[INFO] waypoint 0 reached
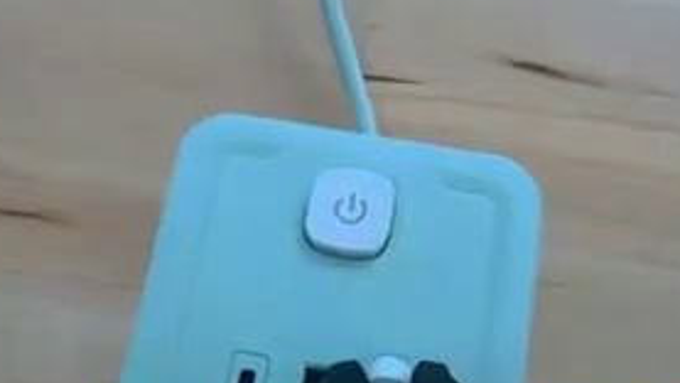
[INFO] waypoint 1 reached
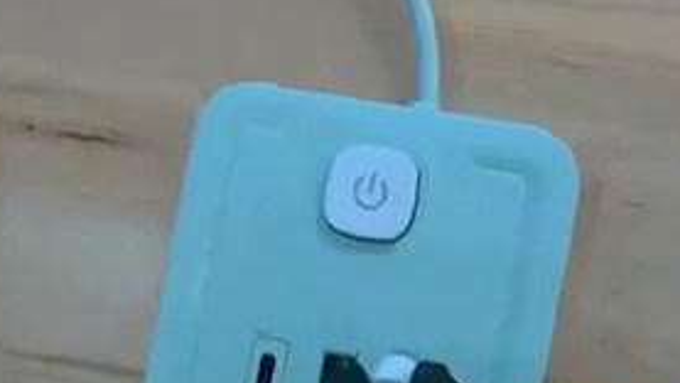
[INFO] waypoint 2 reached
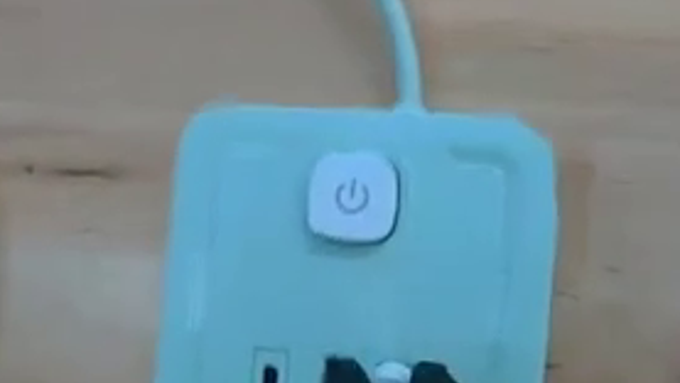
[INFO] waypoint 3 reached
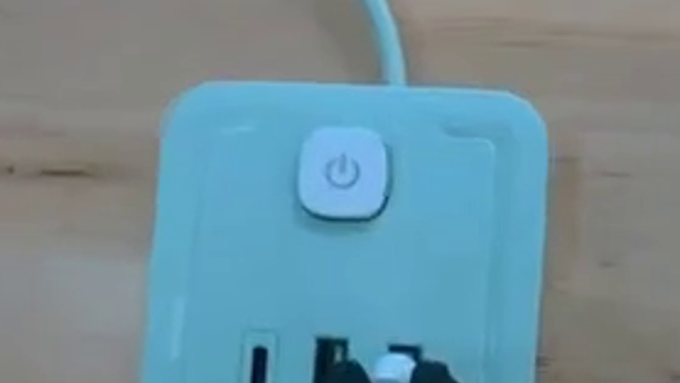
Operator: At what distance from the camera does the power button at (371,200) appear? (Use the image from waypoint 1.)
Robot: 13.1 centimetres
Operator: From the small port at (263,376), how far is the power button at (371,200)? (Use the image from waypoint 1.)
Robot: 3.5 centimetres
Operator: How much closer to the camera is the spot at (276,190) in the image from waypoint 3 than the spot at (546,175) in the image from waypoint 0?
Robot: 9.8 centimetres
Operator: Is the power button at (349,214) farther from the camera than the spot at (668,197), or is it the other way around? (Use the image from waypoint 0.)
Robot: The spot at (668,197)
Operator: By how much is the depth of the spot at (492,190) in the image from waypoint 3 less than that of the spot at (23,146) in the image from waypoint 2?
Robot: 11.0 centimetres
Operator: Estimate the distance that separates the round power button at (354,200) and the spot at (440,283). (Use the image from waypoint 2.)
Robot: 2.0 centimetres
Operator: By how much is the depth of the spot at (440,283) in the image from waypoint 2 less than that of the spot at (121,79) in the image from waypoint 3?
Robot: 10.4 centimetres
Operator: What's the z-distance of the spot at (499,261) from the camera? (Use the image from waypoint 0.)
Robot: 13.7 centimetres
